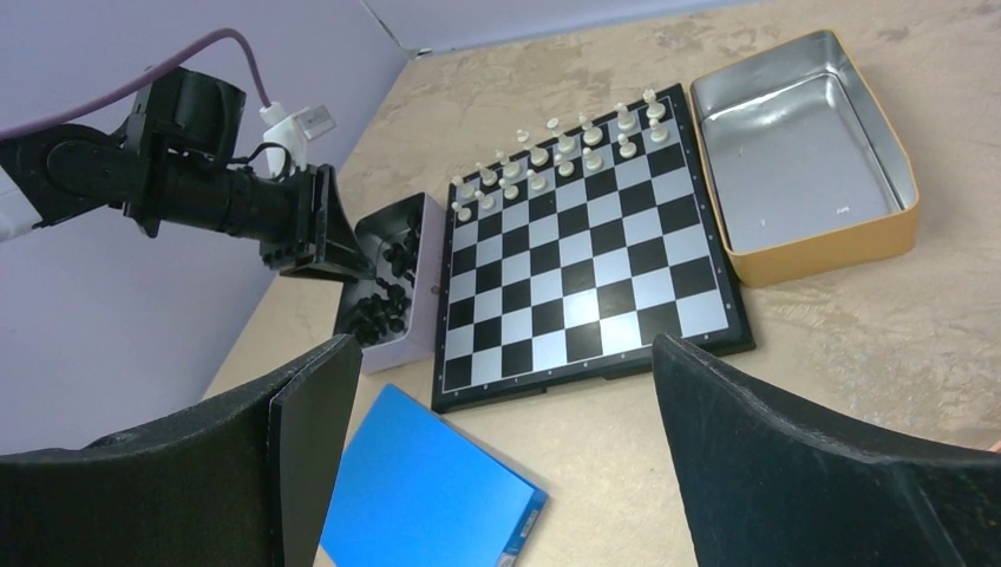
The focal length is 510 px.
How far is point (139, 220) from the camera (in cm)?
38.6
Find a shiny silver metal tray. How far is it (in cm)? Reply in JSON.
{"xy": [808, 168], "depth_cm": 40.3}
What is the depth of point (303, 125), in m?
0.482
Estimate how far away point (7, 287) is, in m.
0.572
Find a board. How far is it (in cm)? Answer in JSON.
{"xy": [586, 268], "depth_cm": 45.4}
